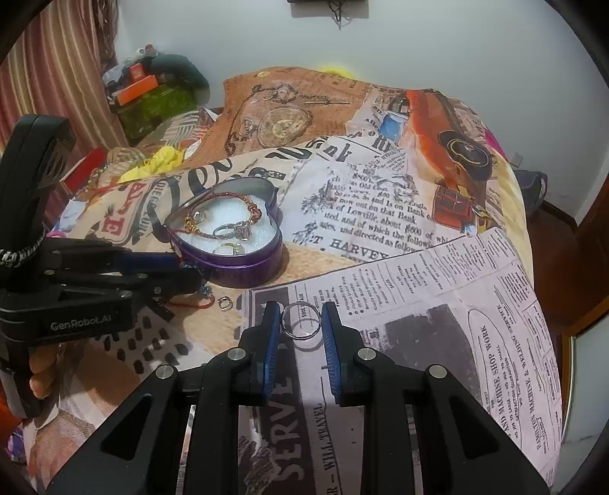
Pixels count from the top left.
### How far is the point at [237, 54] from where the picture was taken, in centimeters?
Around 104.3 cm.

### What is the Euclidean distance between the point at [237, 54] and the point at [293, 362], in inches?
Just about 63.9 in.

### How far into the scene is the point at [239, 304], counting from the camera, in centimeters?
Approximately 16.1 cm.

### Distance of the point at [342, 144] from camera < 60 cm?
yes

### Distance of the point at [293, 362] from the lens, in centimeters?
Around 12.7 cm.

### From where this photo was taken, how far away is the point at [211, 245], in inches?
Roughly 6.3 in.

